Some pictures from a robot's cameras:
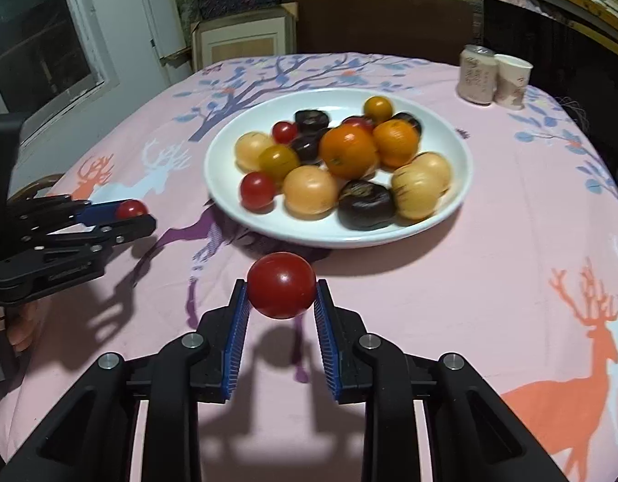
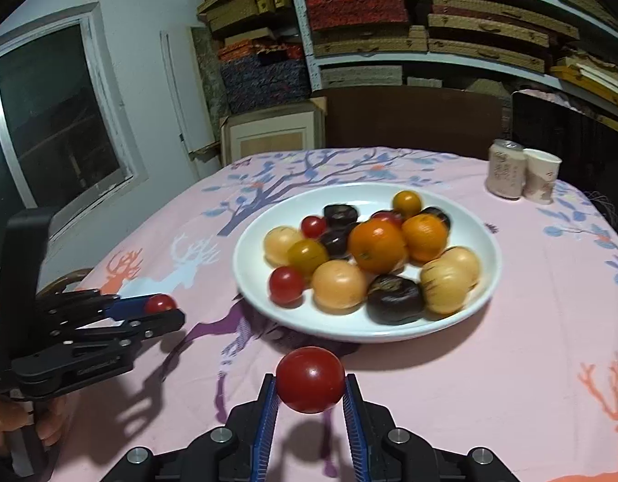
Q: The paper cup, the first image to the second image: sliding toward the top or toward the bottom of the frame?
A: Toward the bottom
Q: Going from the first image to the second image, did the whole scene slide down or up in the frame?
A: Down
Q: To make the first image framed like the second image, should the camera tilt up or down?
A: Up
